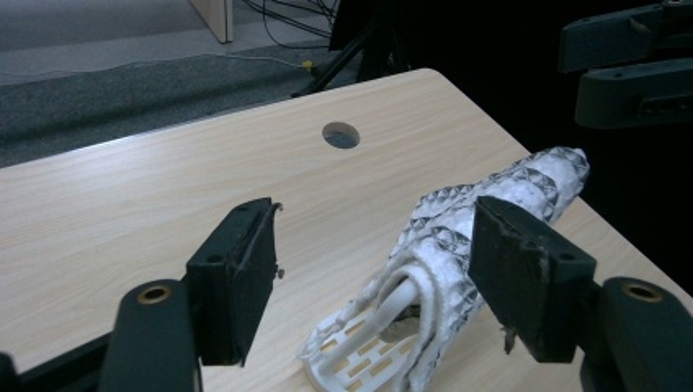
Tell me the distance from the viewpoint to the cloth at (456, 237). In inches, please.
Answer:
Around 6 in.
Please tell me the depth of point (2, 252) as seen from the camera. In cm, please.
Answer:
Depth: 28 cm.
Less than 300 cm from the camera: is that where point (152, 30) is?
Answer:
Yep
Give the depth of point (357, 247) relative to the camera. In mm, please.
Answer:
360 mm from the camera.
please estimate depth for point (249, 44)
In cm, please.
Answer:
Its depth is about 158 cm.
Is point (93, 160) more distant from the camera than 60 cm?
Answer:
Nope
